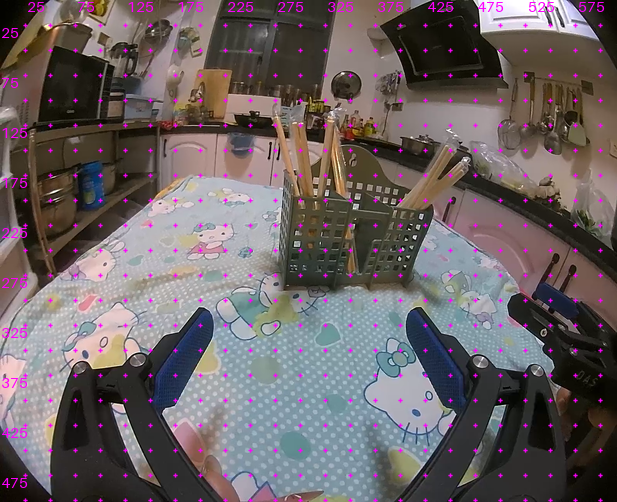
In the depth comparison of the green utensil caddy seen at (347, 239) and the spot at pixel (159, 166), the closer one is the green utensil caddy seen at (347, 239).
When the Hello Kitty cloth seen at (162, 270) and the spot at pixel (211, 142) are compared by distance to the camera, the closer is the Hello Kitty cloth seen at (162, 270).
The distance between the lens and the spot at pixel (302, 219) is 23.3 centimeters.
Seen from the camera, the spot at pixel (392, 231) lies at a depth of 26.2 centimeters.
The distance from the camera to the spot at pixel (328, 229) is 24.4 centimeters.
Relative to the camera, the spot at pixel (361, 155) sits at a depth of 28.6 centimeters.
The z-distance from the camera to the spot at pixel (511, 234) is 44.6 centimeters.
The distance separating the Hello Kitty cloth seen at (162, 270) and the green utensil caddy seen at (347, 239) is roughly 21.8 centimeters.
